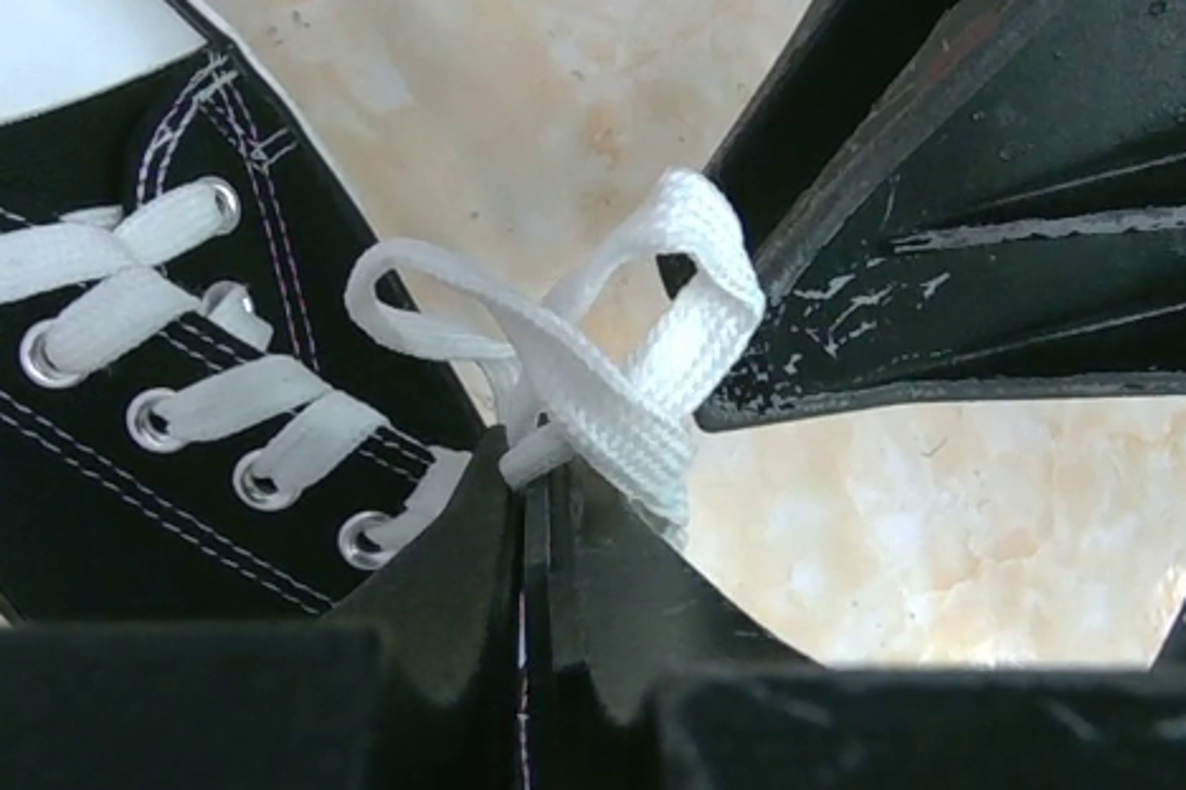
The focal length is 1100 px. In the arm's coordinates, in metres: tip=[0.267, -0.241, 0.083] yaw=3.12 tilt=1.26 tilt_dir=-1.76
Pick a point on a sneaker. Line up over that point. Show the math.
Sneaker: at (36, 224)
Going straight down, the gripper lands at: (543, 448)
Gap right in the picture ≈ -0.067 m
Gap up in the picture ≈ 0.030 m
Picture right, in the arm's axes = (cos(yaw), sin(yaw)) = (cos(3.12), sin(3.12)) = (-1.000, 0.022)
Picture up, in the arm's axes = (-sin(yaw), cos(yaw)) = (-0.022, -1.000)
Move = gap right · picture right + gap up · picture up = -0.067 · (-1.000, 0.022) + 0.030 · (-0.022, -1.000) = (0.066, -0.031) m
Target = tip + move = (0.267, -0.241) + (0.066, -0.031) = (0.333, -0.272) m
Length of the move = √(0.066² + (-0.031)²) = 0.073 m
Lined up before moving (within 0.02 m)? 0.073 ≥ 0.02, so no
